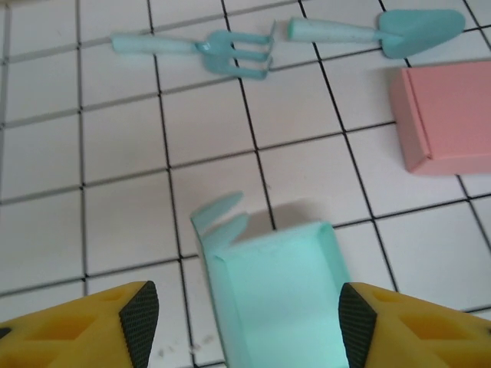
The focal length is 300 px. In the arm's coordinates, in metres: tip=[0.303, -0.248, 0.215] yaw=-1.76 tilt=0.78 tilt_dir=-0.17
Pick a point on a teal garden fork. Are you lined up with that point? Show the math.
Teal garden fork: at (208, 47)
Spot straight below the gripper: (250, 289)
Offset right in the picture ≈ -0.051 m
Offset up in the picture ≈ 0.282 m
Picture right, in the arm's axes = (cos(yaw), sin(yaw)) = (cos(-1.76), sin(-1.76)) = (-0.188, -0.982)
Picture up, in the arm's axes = (-sin(yaw), cos(yaw)) = (0.982, -0.188)
Move = offset right × picture right + offset up × picture up = -0.051 × (-0.188, -0.982) + 0.282 × (0.982, -0.188) = (0.287, -0.003) m
Target = tip + move = (0.303, -0.248) + (0.287, -0.003) = (0.590, -0.251) m
Length of the move = √(0.287² + (-0.003)²) = 0.287 m
Lined up (within 0.02 m)? 0.287 ≥ 0.02, so no
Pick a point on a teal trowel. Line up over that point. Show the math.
Teal trowel: at (383, 31)
Spot straight below the gripper: (250, 289)
Offset right in the picture ≈ 0.163 m
Offset up in the picture ≈ 0.297 m
Picture right, in the arm's axes = (cos(yaw), sin(yaw)) = (cos(-1.76), sin(-1.76)) = (-0.188, -0.982)
Picture up, in the arm's axes = (-sin(yaw), cos(yaw)) = (0.982, -0.188)
Move = offset right × picture right + offset up × picture up = 0.163 × (-0.188, -0.982) + 0.297 × (0.982, -0.188) = (0.261, -0.216) m
Target = tip + move = (0.303, -0.248) + (0.261, -0.216) = (0.564, -0.464) m
Length of the move = √(0.261² + (-0.216)²) = 0.339 m
Already lined up (within 0.02 m)? 0.339 ≥ 0.02, so no
